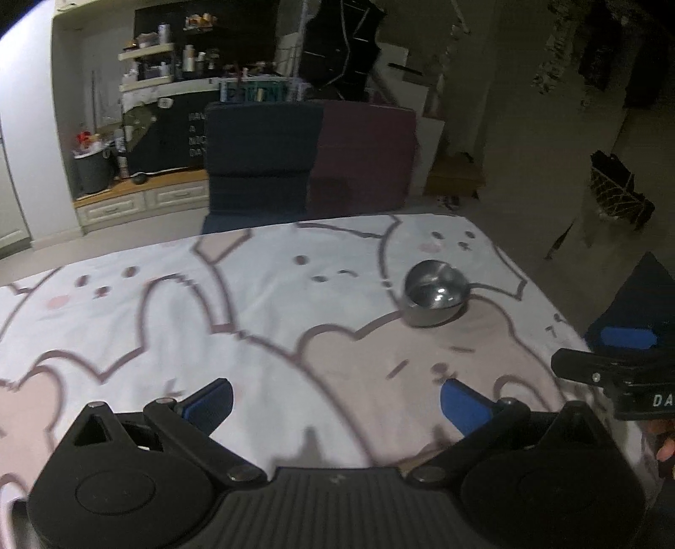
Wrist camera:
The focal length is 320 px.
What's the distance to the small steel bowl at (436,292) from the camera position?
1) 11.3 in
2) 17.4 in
2
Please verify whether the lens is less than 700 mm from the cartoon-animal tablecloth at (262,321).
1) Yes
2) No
1
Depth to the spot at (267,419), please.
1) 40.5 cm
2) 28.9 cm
2
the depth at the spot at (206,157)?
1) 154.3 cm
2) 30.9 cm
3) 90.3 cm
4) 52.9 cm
3
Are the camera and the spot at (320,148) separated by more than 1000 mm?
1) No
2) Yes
2
